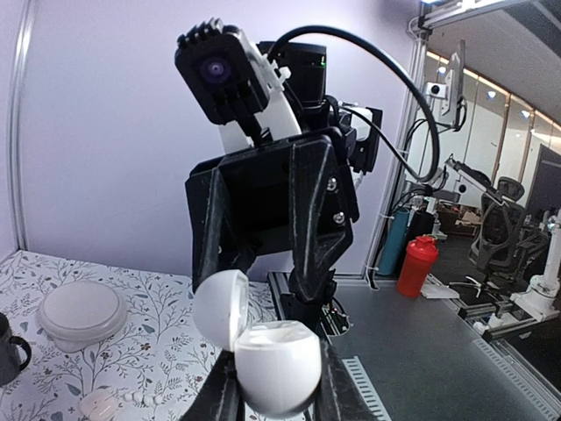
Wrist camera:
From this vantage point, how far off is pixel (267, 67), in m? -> 0.16 m
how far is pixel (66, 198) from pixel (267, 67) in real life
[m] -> 0.73 m
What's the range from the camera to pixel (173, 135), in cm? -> 65 cm
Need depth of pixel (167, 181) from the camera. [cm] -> 67 cm
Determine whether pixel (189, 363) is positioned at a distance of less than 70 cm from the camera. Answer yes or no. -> Yes
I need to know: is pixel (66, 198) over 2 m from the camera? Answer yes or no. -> No
